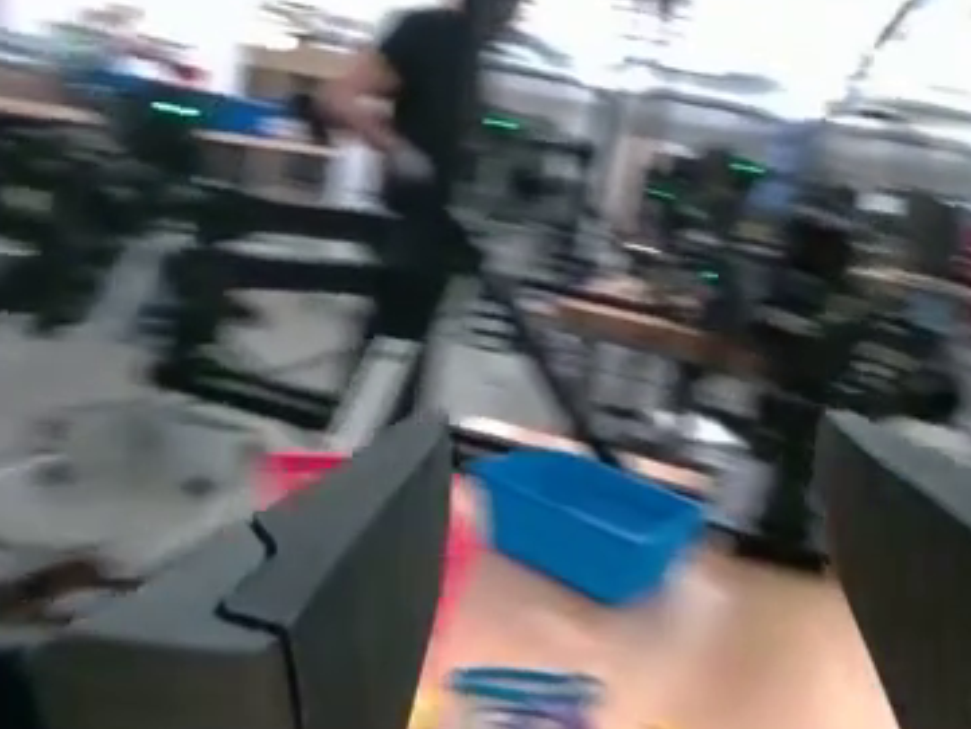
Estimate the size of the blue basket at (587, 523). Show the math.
Actual size ≈ 16.0 cm
Edge pixels: (473, 476), (670, 562)
Size in the image = √((670 − 473)² + (562 − 476)²) = 215 px
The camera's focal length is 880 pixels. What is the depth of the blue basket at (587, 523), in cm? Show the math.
Depth = focal length × actual size / size in the image = 880 × 16.0 / 215 = 65.5 cm
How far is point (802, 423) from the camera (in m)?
0.72
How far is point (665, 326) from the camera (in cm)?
204.1
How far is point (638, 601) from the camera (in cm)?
62.7
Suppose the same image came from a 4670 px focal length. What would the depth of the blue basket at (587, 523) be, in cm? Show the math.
Depth = focal length × actual size / size in the image = 4670 × 16.0 / 215 = 347.5 cm
